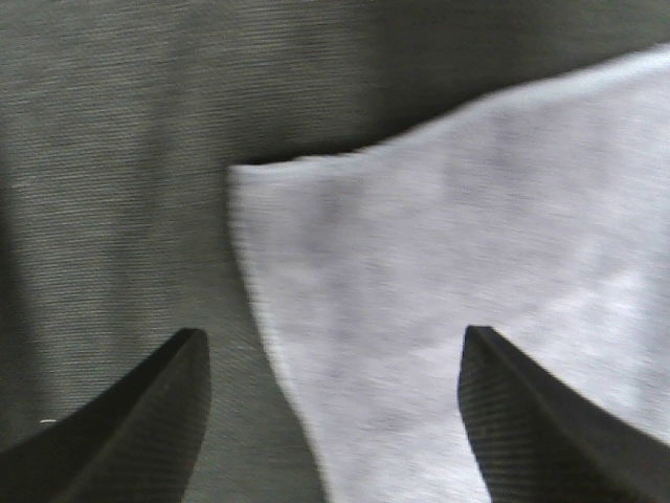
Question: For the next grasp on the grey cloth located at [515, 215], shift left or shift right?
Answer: right

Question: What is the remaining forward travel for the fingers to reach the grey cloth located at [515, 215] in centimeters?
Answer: 7.0 cm

